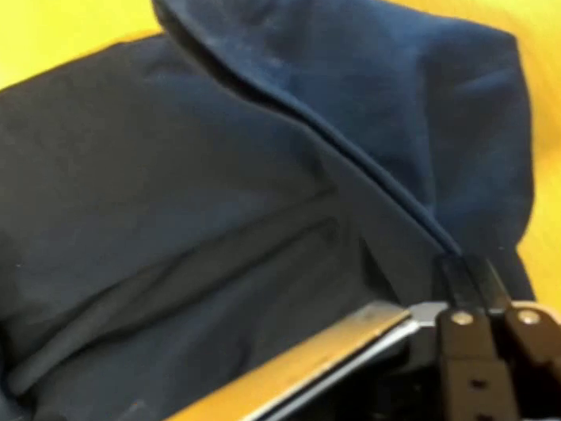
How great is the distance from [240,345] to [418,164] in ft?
0.358

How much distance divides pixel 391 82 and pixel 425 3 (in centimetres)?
4.1

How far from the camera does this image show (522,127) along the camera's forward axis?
209mm

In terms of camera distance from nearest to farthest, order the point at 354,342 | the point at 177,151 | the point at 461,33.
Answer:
1. the point at 354,342
2. the point at 461,33
3. the point at 177,151

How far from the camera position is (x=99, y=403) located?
0.255 metres

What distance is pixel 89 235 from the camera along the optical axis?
0.827ft

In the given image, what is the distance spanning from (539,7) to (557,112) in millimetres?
41

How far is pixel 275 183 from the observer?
0.775ft

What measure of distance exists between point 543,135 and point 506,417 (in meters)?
0.172

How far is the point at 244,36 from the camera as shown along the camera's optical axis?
0.724 feet

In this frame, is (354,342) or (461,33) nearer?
(354,342)

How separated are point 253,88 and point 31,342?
146 mm

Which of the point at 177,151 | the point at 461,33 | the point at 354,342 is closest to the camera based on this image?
the point at 354,342

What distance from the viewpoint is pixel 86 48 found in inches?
9.97

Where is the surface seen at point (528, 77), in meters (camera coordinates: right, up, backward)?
(0.098, 0.053, -0.222)

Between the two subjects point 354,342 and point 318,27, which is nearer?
point 354,342

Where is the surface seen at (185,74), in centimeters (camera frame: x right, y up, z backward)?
(-3.6, 5.3, -23.7)

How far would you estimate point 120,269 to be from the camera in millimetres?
249

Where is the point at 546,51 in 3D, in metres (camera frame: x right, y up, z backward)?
(0.104, 0.063, -0.219)

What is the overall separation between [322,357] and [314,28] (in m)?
0.143

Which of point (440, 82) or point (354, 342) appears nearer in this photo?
point (354, 342)

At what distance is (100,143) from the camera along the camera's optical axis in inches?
9.78

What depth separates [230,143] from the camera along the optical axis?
237 mm
